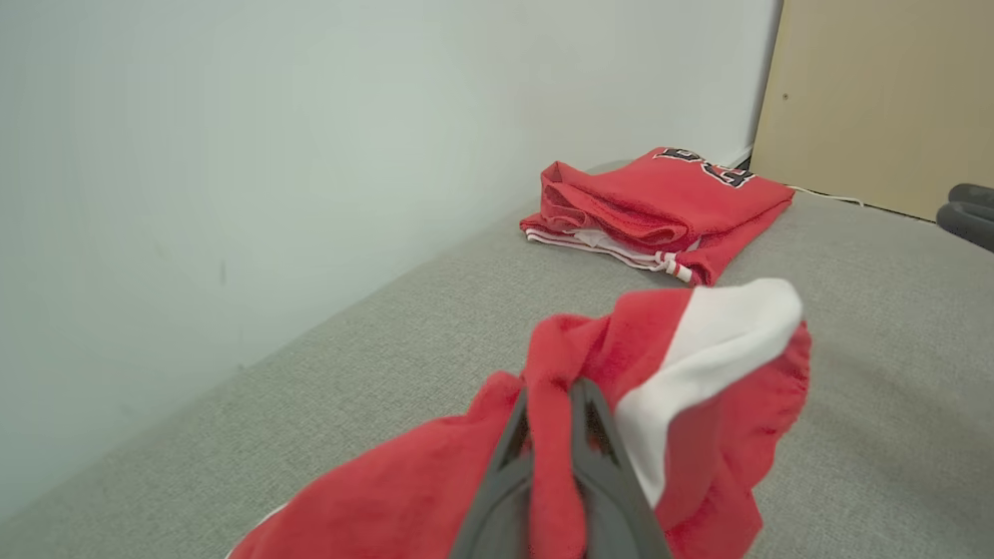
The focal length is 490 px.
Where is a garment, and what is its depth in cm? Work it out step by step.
Location: (673, 211)
Endpoints: (542, 177), (757, 235)
Size in the image = √((757 - 542)² + (235 - 177)²) = 223 px
Real size ≈ 18.8 cm
Depth = focal length × real size / size in the image = 490 × 18.8 / 223 = 41.3 cm
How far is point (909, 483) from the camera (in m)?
0.228
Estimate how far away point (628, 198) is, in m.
0.383
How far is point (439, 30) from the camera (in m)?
0.482
